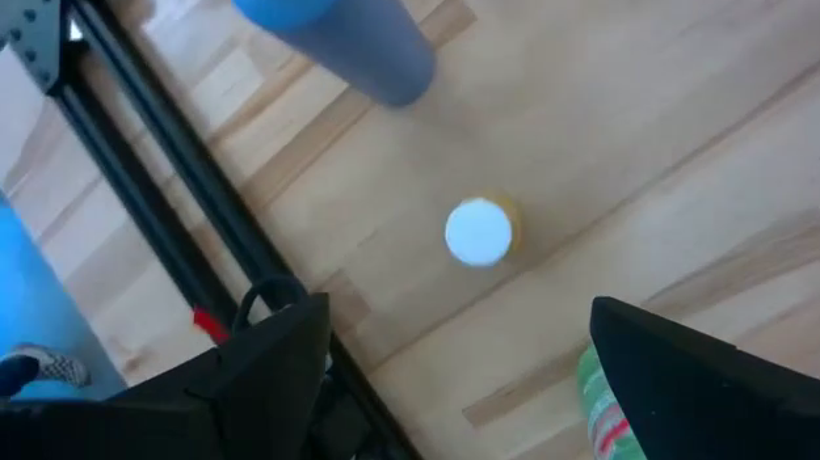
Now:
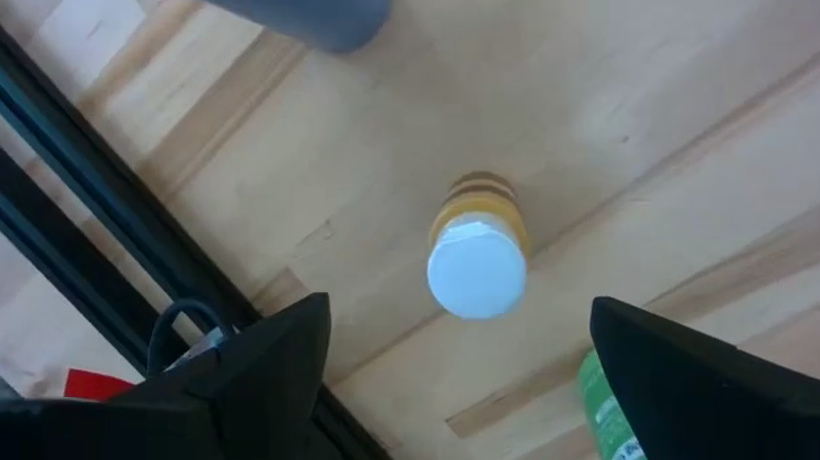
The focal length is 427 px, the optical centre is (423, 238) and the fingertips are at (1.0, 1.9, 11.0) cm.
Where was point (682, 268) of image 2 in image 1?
[676, 268]
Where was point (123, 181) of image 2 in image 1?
[230, 196]
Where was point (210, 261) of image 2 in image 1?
[284, 261]
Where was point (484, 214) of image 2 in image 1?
[489, 202]
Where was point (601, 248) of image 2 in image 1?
[598, 255]
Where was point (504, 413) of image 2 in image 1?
[513, 405]
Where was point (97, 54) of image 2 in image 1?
[227, 107]
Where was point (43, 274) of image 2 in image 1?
[162, 263]
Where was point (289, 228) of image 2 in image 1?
[346, 237]
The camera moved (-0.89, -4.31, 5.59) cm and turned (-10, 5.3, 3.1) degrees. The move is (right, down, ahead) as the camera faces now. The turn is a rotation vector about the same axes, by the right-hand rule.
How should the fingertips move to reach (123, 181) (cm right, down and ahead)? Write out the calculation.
In image 1: (230, 196)
Lens distortion: small
With the camera's turn undone = (230, 196) rotated by (10, -5.3, -3.1) degrees = (169, 127)
Disparity in y = 127 − 181 = -54 px
Pixels from centre = 127 − 238 = -111 px
Depth = (focal length × move down − pixels from centre × move ahead) ÷ disparity = (427 × (-4.31) − (-111) × 5.59) ÷ (-54) = (-1840.37 − (-620.49)) ÷ (-54) = -1219.88 ÷ (-54) = 22.6 cm
Right of the camera ≈ -16.1 cm
Down from the camera ≈ -3.1 cm
From the fingertips = (right, down, depth) − fingertips = (-16.1, -3.1, 22.6) − (1.0, 1.9, 11.0) = (-17.1, -5.0, 11.6) cm
Between the fingers? no
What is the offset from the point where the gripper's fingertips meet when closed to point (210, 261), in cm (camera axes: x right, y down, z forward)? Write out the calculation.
In image 1: (284, 261)
Lens distortion: small
With the camera's turn undone = (284, 261) rotated by (10, -5.3, -3.1) degrees = (238, 195)
Disparity in y = 195 − 261 = -66 px
Pixels from centre = 195 − 238 = -43 px
Depth = (focal length × move down − pixels from centre × move ahead) ÷ disparity = (427 × (-4.31) − (-43) × 5.59) ÷ (-66) = (-1840.37 − (-240.37)) ÷ (-66) = -1600 ÷ (-66) = 24.2 cm
Right of the camera = (x − centre x) × depth ÷ focal length = (210 − 423) × 24.2 ÷ 427 = -12.1 cm
Down from the camera = (y − centre y) × depth ÷ focal length = (261 − 238) × 24.2 ÷ 427 = 1.3 cm
From the fingertips = (right, down, depth) − fingertips = (-12.1, 1.3, 24.2) − (1.0, 1.9, 11.0) = (-13.1, -0.6, 13.2) cm
Between the fingers? no
